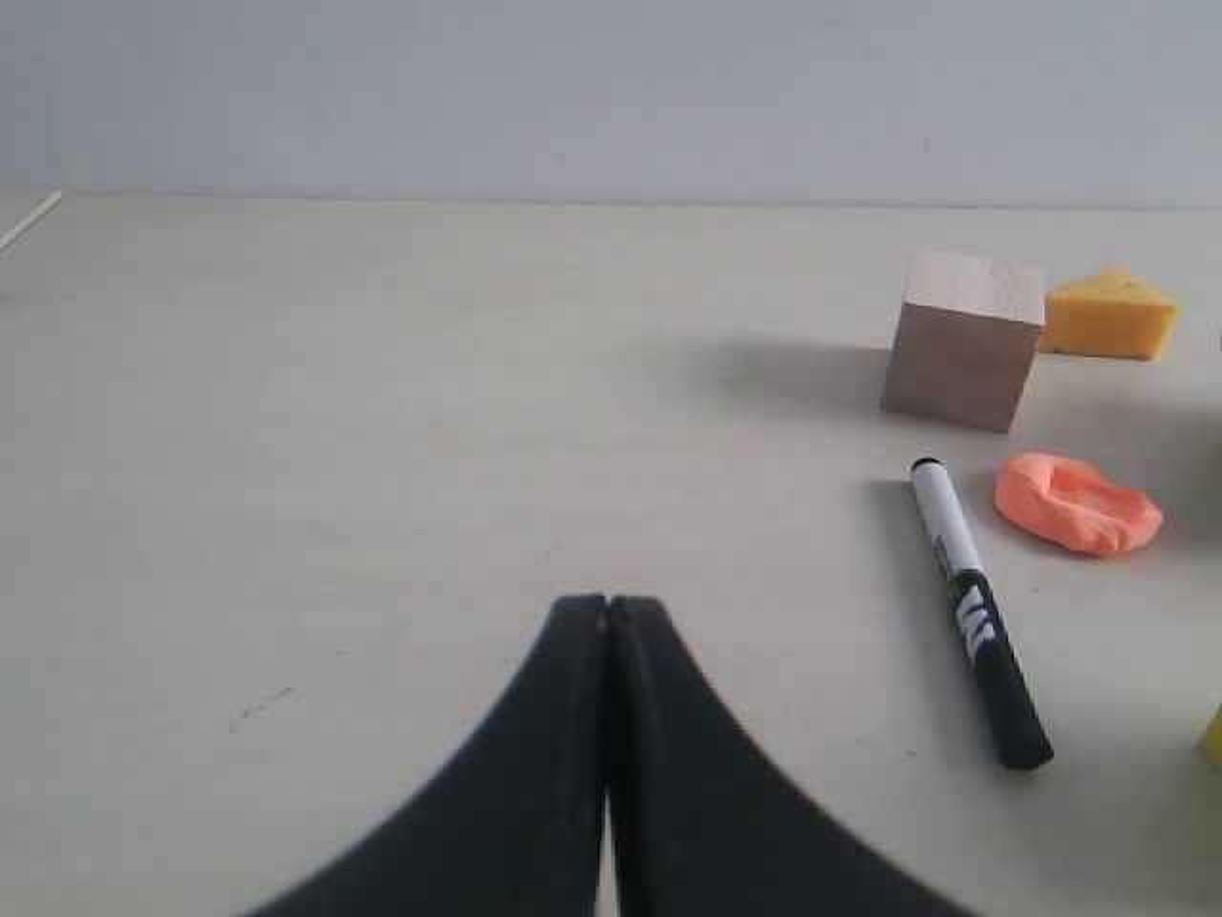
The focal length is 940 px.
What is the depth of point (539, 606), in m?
0.36
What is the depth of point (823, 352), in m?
0.51
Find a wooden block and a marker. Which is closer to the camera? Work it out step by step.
Wooden block: pixel (969, 329), depth ≈ 43.0 cm
Marker: pixel (1024, 749), depth ≈ 29.7 cm
Depths: 29.7 < 43.0
Closer to the camera: marker
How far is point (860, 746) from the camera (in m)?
0.31
